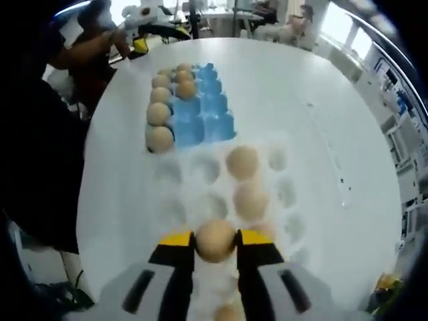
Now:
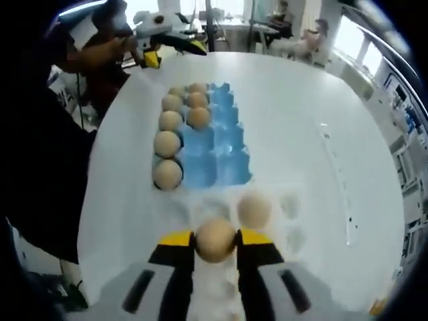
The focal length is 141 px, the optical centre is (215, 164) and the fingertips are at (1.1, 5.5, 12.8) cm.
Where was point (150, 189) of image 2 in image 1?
[144, 154]
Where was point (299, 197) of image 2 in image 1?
[285, 152]
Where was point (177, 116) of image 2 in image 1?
[166, 91]
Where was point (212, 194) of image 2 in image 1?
[202, 150]
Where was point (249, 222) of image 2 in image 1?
[238, 171]
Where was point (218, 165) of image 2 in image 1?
[205, 126]
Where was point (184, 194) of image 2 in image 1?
[176, 153]
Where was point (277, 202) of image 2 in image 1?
[264, 155]
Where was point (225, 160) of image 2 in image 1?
[212, 122]
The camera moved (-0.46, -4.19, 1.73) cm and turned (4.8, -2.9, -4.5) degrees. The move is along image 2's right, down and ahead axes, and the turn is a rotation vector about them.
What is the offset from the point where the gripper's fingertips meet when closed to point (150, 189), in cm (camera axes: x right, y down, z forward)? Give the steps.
In image 1: (144, 154)
Lens distortion: too large to triangulate
Depth by eye ≈ 20.1 cm
Right of the camera ≈ -10.2 cm
Down from the camera ≈ 3.9 cm
Offset = (right, down, depth) - fingertips = (-10.2, 3.9, 20.1) - (1.1, 5.5, 12.8) = (-11.3, -1.6, 7.3) cm
Between the fingers? no
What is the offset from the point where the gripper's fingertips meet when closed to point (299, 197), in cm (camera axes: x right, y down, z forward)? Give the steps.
In image 1: (285, 152)
Lens distortion: too large to triangulate
Depth by eye ≈ 17.3 cm
Right of the camera ≈ 12.0 cm
Down from the camera ≈ 4.7 cm
Offset = (right, down, depth) - fingertips = (12.0, 4.7, 17.3) - (1.1, 5.5, 12.8) = (10.9, -0.8, 4.5) cm
Between the fingers? no
